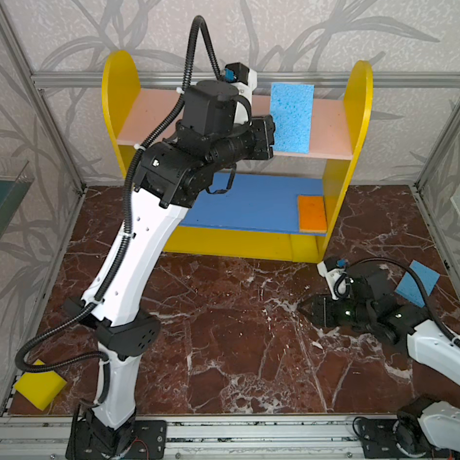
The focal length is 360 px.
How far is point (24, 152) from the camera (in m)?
0.97
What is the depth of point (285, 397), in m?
0.81
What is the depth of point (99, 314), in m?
0.47
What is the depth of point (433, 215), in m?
1.21
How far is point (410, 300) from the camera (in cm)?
96.0
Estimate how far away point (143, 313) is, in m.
0.54
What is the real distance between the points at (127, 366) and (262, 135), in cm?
41.9
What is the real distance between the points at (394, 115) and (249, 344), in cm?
78.9
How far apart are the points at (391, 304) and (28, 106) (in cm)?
103.0
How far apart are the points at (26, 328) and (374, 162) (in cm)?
117.0
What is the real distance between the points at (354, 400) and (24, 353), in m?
0.69
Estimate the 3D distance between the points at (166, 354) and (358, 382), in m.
0.46
